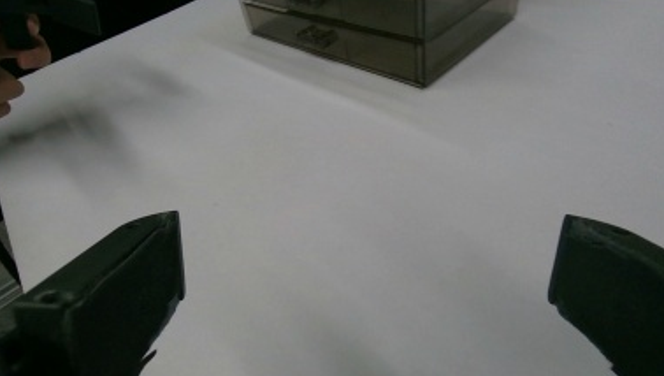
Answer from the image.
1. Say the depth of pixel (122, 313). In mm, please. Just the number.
65
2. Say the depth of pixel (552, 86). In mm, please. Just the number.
259
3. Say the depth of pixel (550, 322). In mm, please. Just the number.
155
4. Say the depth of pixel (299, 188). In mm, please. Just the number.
240
